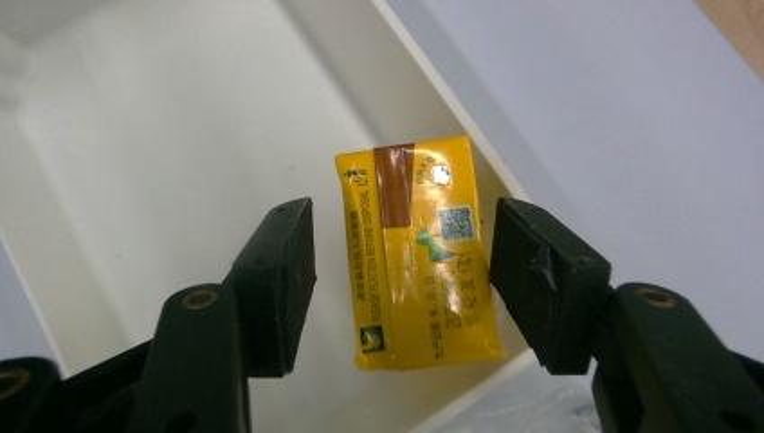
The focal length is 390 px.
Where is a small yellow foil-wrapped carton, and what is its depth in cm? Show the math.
Location: (418, 262)
Edge pixels: (408, 145), (432, 364)
Span in pixels = sqrt((432 - 408)^2 + (364 - 145)^2) = 220 px
Physical span: about 6.5 cm
Depth = focal length * physical span / span in pixels = 390 * 6.5 / 220 = 11.5 cm
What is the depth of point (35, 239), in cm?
20.2
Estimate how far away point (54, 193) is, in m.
0.22
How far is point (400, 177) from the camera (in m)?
0.12
